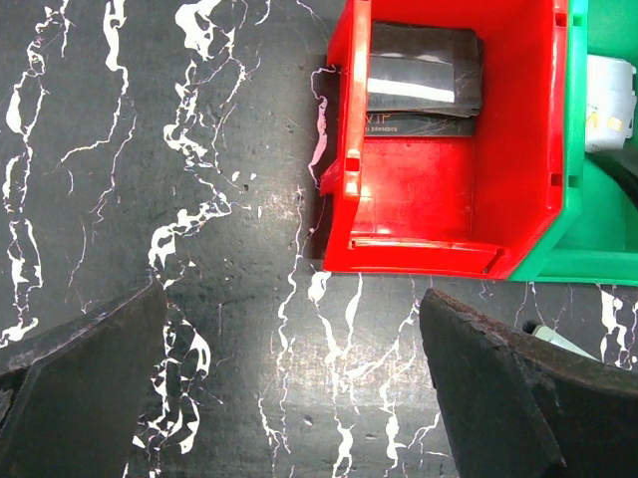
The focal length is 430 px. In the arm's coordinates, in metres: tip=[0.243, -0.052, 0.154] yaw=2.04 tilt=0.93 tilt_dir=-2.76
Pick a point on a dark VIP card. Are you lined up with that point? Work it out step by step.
Dark VIP card: pixel (384, 123)
Spot straight below the gripper: (267, 279)
Error right in the picture ≈ 0.077 m
Error up in the picture ≈ 0.105 m
Picture right, in the arm's axes = (cos(yaw), sin(yaw)) = (cos(2.04), sin(2.04)) = (-0.452, 0.892)
Picture up, in the arm's axes = (-sin(yaw), cos(yaw)) = (-0.892, -0.452)
Move = error right × picture right + error up × picture up = 0.077 × (-0.452, 0.892) + 0.105 × (-0.892, -0.452) = (-0.128, 0.021) m
Target = tip + move = (0.243, -0.052) + (-0.128, 0.021) = (0.115, -0.031) m
Length of the move = √((-0.128)² + 0.021²) = 0.130 m
Lined up (within 0.02 m)? 0.130 ≥ 0.02, so no
